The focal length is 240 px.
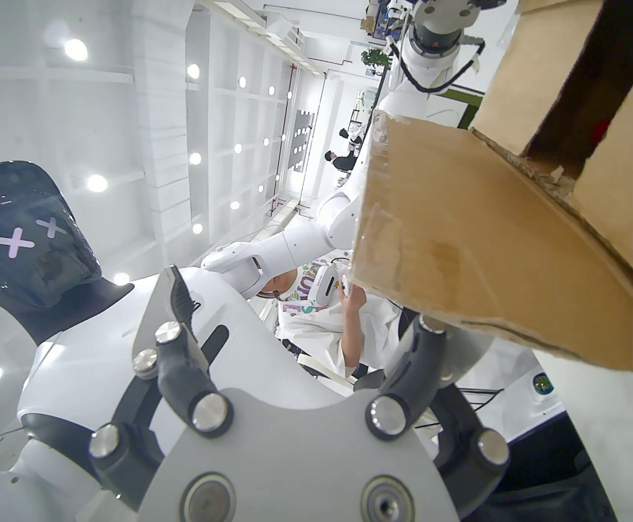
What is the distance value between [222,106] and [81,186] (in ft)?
10.681

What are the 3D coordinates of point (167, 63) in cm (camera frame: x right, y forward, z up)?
(-238.9, 378.7, 317.6)

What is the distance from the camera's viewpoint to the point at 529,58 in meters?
0.169

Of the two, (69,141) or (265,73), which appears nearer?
(69,141)

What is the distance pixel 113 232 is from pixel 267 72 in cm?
544.3

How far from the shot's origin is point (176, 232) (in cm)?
504.2

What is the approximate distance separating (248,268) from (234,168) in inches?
248.77

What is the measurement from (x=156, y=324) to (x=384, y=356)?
805mm

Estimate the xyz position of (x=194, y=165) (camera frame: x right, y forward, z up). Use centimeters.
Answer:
(-255.8, 521.7, 188.4)

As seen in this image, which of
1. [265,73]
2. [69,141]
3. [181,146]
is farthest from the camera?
[265,73]

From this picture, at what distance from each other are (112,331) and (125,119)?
16.139 feet

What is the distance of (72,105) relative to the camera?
298.5 cm

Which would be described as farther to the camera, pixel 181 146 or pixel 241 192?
pixel 241 192

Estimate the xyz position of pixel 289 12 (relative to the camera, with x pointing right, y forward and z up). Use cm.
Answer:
(-44.4, 512.8, 552.0)

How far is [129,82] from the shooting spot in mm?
3502

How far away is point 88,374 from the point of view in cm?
23.1

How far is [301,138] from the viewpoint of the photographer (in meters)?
7.251

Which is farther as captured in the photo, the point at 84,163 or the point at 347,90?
the point at 347,90

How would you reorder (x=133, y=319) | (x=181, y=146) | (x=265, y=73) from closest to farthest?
(x=133, y=319)
(x=181, y=146)
(x=265, y=73)

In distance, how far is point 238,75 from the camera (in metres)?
5.313

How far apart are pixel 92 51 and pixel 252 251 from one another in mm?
4654

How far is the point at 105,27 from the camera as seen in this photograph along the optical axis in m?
2.933

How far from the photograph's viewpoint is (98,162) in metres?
3.542
